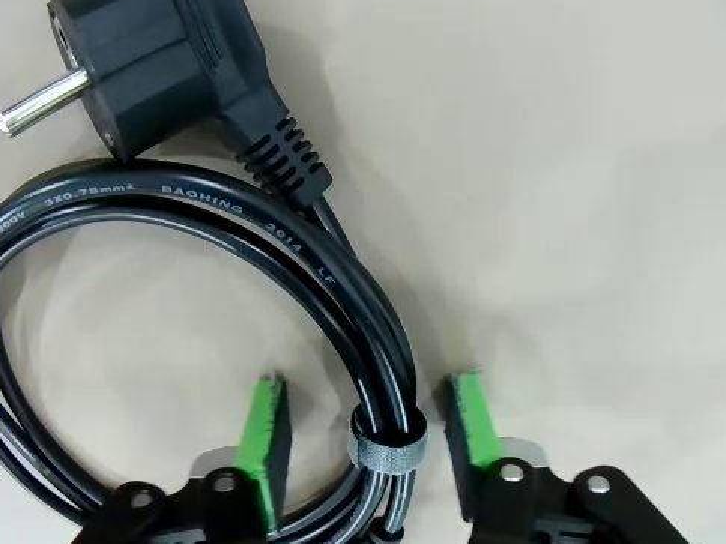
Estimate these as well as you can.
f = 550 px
[INFO] real distance the worktop near (612,131) to point (107,242): 0.13 metres
[INFO] range delta the worktop near (612,131) minus point (242,78): 0.02 metres
[INFO] direct distance point (111,2)–point (242,78): 0.03 metres
[INFO] deeper object, point (110,332) vs point (111,2): point (110,332)
[INFO] Euclidean point (641,314)–point (110,332): 0.15 metres
[INFO] point (107,242) camera depth: 0.13 metres
[INFO] depth of point (372,320): 0.13 metres
